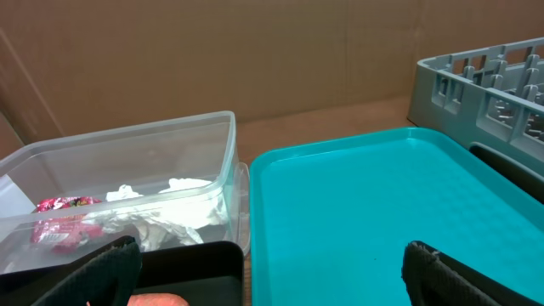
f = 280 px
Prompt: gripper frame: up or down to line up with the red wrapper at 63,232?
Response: down

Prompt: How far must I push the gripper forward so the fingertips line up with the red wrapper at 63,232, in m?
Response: ~0.173 meters

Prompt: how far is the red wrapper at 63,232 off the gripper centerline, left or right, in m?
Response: left by 0.243 meters

